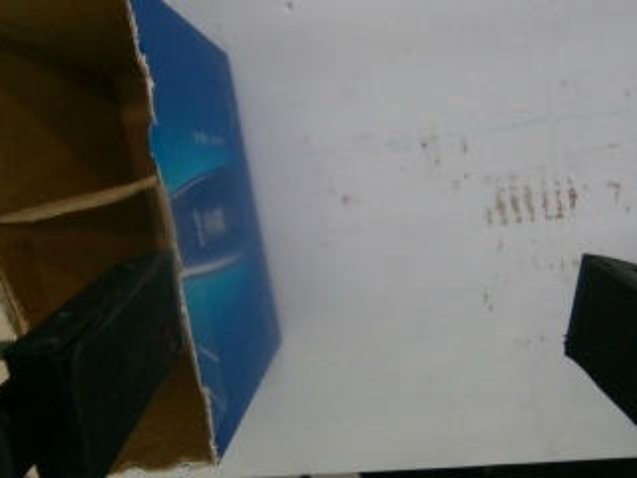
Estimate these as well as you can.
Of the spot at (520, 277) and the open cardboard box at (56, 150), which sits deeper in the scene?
The spot at (520, 277) is the farther one.
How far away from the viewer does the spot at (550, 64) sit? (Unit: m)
That's 0.319 meters.
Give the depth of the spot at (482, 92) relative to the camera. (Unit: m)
The spot at (482, 92) sits about 0.329 meters away.
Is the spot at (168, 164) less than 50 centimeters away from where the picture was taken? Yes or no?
yes
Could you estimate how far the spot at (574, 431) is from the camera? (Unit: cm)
Approximately 37.4 centimeters.
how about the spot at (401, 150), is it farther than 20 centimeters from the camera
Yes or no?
yes
